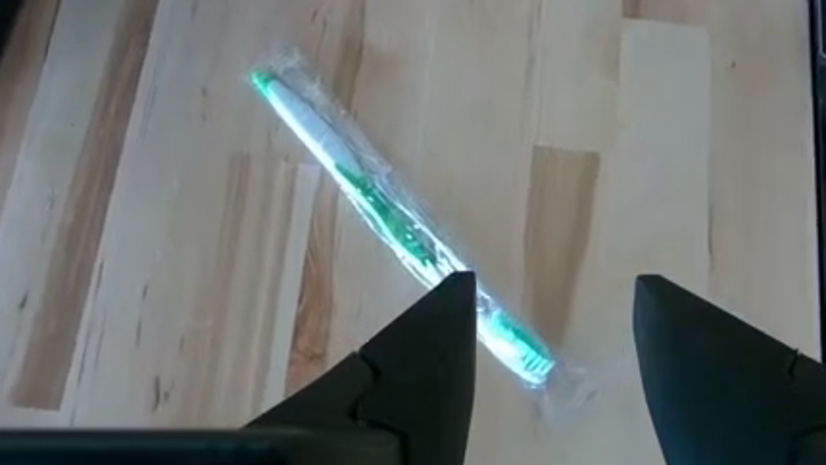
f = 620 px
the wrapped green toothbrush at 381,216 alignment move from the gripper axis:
Left by 6 centimetres / down by 4 centimetres.
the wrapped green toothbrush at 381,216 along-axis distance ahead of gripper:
15 centimetres.
